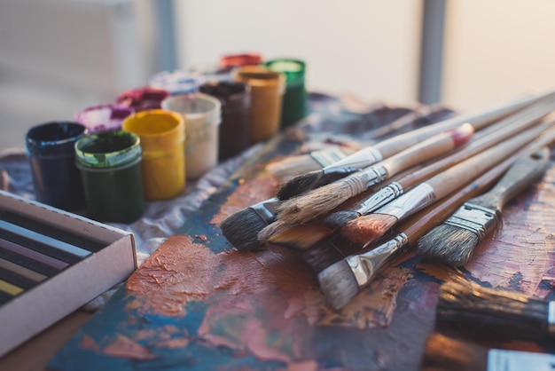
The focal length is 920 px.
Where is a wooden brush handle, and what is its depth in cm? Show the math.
Pixel: (480, 163)
Edge pixels: (433, 189), (545, 126)
Size in pixels = sqrt((545 - 433)^2 + (189 - 126)^2) = 129 px
Physical size ≈ 7.6 cm
Depth = focal length * physical size / size in pixels = 920 * 7.6 / 129 = 54.2 cm
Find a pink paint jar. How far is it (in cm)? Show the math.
Pixel: (103, 117)
Edge pixels: (76, 121), (132, 113)
Size in pixels = sqrt((132 - 76)^2 + (121 - 113)^2) = 57 px
Physical size ≈ 3.6 cm
Depth = focal length * physical size / size in pixels = 920 * 3.6 / 57 = 58.1 cm
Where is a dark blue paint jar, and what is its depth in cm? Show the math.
Pixel: (56, 163)
Edge pixels: (50, 122), (63, 209)
Size in pixels = sqrt((63 - 50)^2 + (209 - 122)^2) = 88 px
Physical size ≈ 5.1 cm
Depth = focal length * physical size / size in pixels = 920 * 5.1 / 88 = 53.3 cm
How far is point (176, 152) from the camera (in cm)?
56.3
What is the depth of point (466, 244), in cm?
48.0
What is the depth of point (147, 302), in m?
0.461
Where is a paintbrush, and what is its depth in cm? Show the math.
Pixel: (394, 148)
Edge pixels: (277, 193), (551, 92)
Size in pixels = sqrt((551 - 277)^2 + (193 - 92)^2) = 292 px
Physical size ≈ 17.1 cm
Depth = focal length * physical size / size in pixels = 920 * 17.1 / 292 = 53.9 cm
